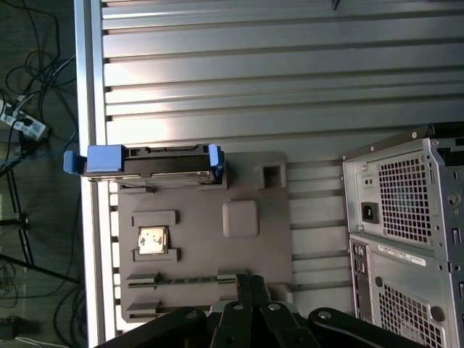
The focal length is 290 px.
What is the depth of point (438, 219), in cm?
20.8
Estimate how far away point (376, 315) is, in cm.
30.7
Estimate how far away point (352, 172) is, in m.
0.368
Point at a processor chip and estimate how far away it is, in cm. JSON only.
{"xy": [152, 237], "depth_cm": 35.5}
